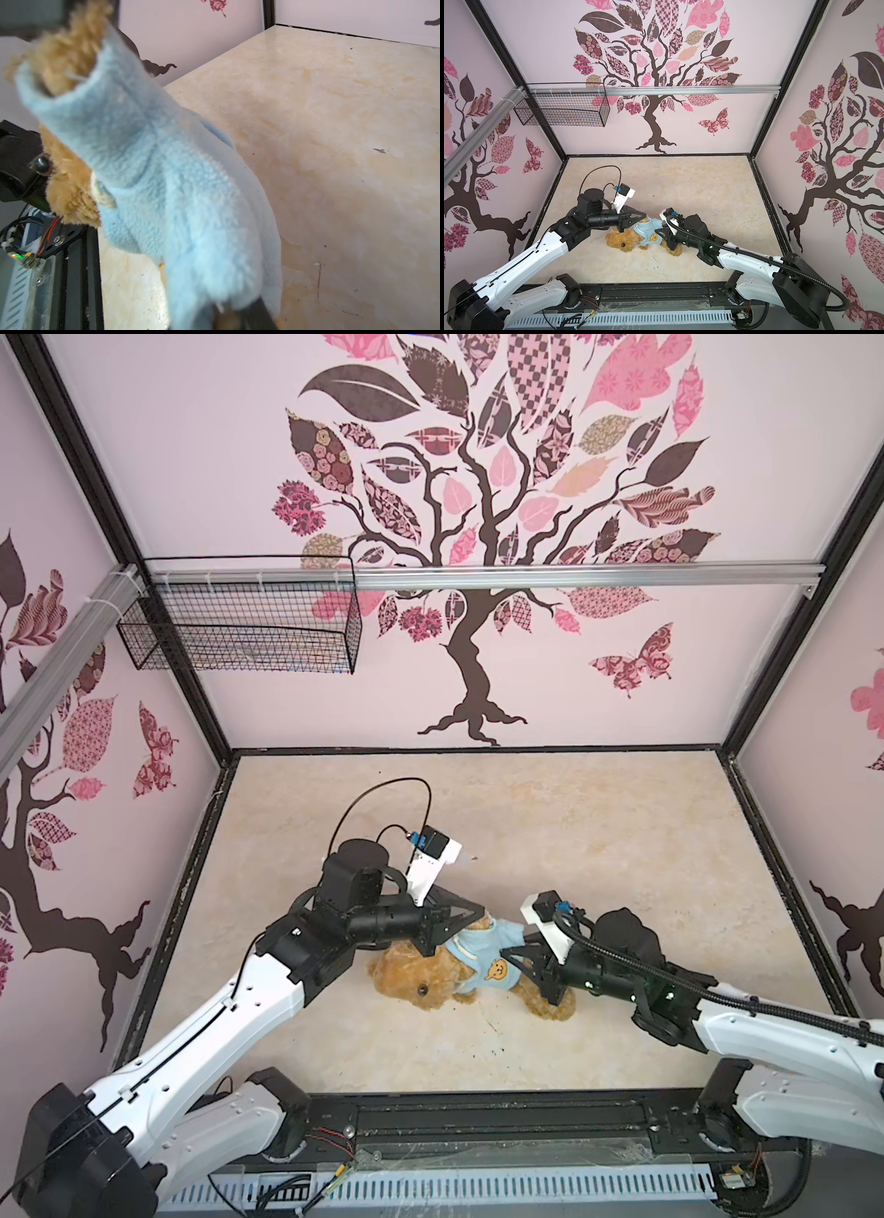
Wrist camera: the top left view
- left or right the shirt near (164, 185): left
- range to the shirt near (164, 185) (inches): 2.3
